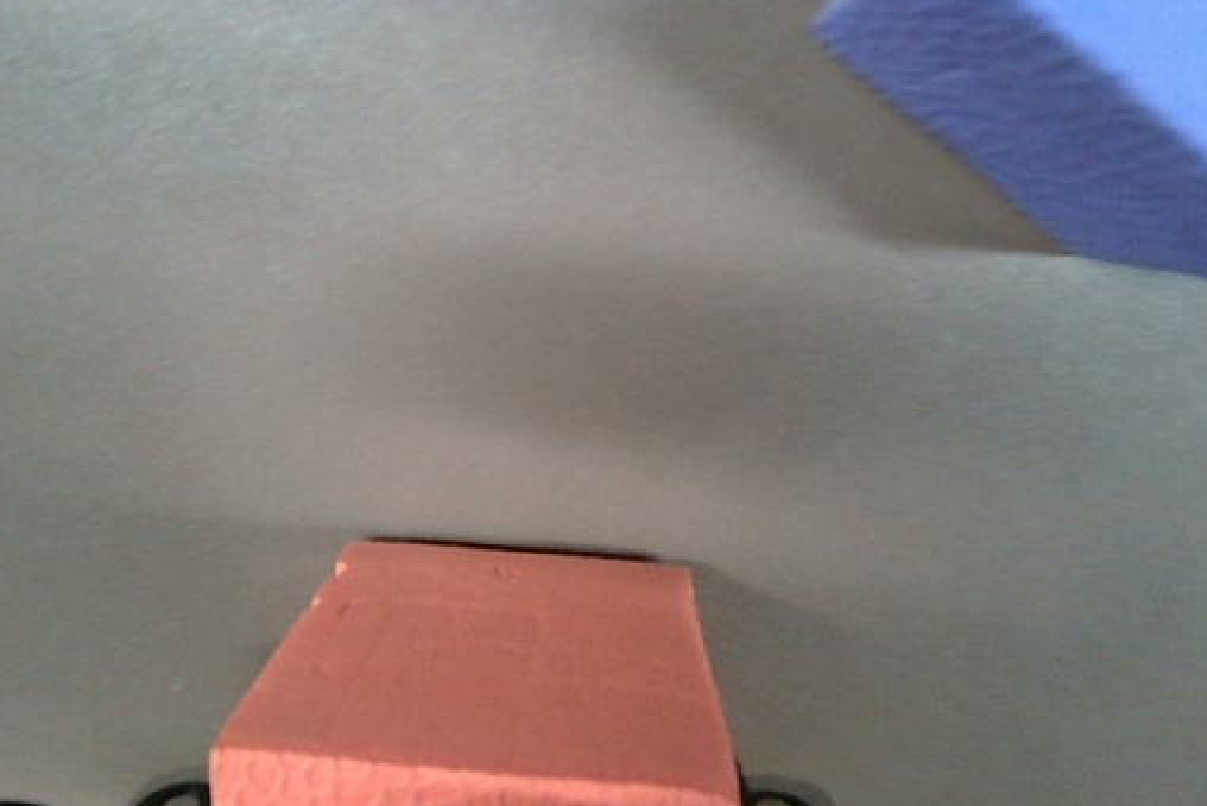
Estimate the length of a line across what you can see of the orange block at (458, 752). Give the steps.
Physical size ≈ 5.9 cm
Edge pixels: (215, 752), (730, 752)
Apparent size = 730 - 215 = 515 px
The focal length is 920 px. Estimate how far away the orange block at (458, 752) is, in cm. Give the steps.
Depth = focal length × physical size / apparent size = 920 × 5.9 / 515 = 10.5 cm
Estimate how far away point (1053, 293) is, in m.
0.154
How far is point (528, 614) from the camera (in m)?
0.138
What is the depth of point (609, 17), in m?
0.145
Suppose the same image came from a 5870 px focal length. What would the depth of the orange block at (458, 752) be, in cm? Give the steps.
Depth = focal length × physical size / apparent size = 5870 × 5.9 / 515 = 67.2 cm
